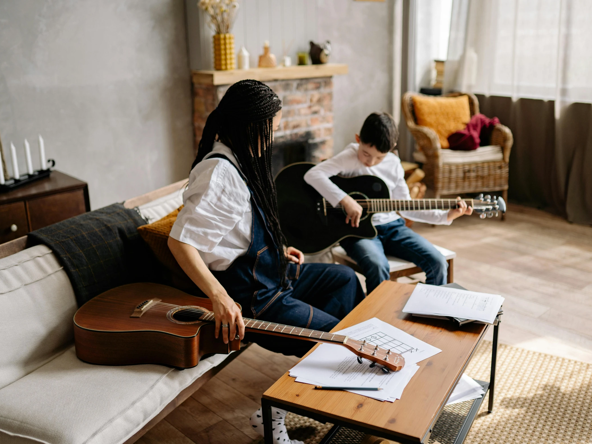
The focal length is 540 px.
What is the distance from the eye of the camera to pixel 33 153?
284cm

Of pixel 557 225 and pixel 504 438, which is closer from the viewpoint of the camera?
pixel 504 438

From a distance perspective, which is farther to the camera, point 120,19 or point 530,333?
point 120,19

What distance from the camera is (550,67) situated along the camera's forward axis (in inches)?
145

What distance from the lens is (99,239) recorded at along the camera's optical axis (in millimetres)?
1693

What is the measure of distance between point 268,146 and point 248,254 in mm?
326

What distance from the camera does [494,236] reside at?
3.47 m

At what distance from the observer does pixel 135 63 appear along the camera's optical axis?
309cm

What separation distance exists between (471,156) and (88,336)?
9.63 ft

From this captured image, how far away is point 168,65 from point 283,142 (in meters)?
0.89

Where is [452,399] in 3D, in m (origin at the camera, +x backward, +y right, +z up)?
(-1.68, 0.49, -0.56)

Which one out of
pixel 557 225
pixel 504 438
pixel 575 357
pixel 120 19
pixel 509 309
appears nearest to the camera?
pixel 504 438

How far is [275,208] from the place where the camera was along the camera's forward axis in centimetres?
168

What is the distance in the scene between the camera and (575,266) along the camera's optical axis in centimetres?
298

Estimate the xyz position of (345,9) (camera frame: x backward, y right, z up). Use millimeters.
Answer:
(-4065, 379, 1610)

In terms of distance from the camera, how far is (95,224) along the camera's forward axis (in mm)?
1731

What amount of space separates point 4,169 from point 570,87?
346 centimetres

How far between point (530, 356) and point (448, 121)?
217 centimetres

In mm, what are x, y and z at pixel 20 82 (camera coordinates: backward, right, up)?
(-2716, -1380, 700)

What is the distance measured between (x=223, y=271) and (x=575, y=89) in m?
3.03

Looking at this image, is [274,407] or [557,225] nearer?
[274,407]

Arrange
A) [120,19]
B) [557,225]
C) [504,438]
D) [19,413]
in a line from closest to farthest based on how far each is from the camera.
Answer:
1. [19,413]
2. [504,438]
3. [120,19]
4. [557,225]

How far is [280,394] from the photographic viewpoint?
3.97 ft
